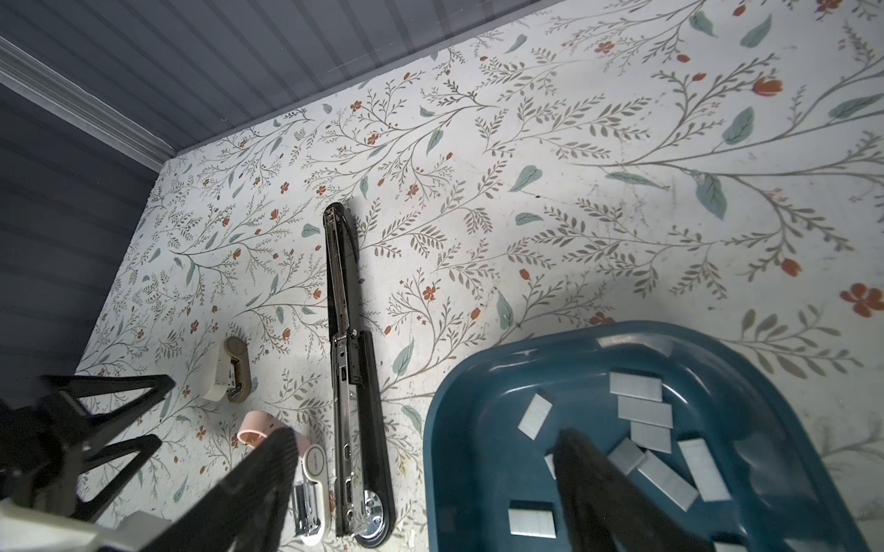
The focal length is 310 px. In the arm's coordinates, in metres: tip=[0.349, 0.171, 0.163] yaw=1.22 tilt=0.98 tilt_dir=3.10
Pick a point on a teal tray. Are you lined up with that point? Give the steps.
Teal tray: at (455, 420)
Where the gripper would land if lowered straight down: (509, 435)
Offset right in the picture ≈ -0.028 m
Offset up in the picture ≈ 0.009 m
Picture right, in the arm's axes = (cos(yaw), sin(yaw)) = (cos(1.22), sin(1.22)) = (0.344, 0.939)
Picture up, in the arm's axes = (-sin(yaw), cos(yaw)) = (-0.939, 0.344)
Move = offset right × picture right + offset up × picture up = -0.028 × (0.344, 0.939) + 0.009 × (-0.939, 0.344) = (-0.018, -0.023) m
Goal = tip + move = (0.349, 0.171) + (-0.018, -0.023) = (0.331, 0.148) m
Length of the move = √((-0.018)² + (-0.023)²) = 0.029 m
Lined up (within 0.02 m)? 0.029 ≥ 0.02, so no
